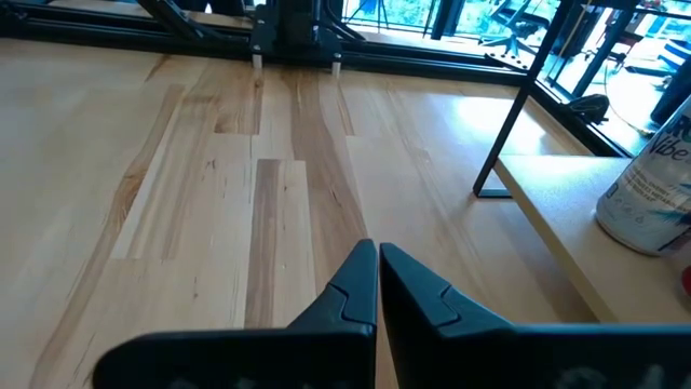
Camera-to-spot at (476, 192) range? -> about 33.6 cm
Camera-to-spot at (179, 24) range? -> about 44.5 cm
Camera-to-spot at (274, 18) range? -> about 52.0 cm
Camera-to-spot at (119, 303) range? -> about 20.3 cm
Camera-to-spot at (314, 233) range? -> about 26.8 cm
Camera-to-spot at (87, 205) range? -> about 25.2 cm
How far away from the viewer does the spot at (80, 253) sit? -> about 22.3 cm
